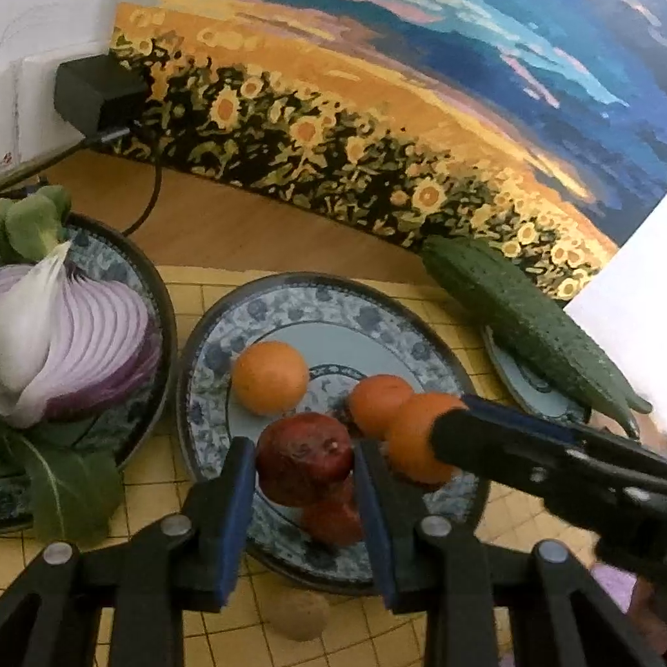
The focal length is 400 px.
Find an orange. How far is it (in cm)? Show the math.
Location: (375, 398)
Endpoints: (358, 427), (394, 375)
Apparent span = sqrt((394 - 358)**2 + (427 - 375)**2) = 63 px
True span ~ 3.1 cm
Distance from the camera = focal length * true span / apparent span = 400 * 3.1 / 63 = 19.7 cm
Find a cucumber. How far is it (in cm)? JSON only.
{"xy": [526, 320], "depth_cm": 25.1}
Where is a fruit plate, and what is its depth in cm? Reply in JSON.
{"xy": [350, 331], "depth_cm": 23.6}
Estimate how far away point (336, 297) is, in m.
0.237
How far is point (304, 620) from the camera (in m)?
0.125
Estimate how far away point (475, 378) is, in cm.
26.6
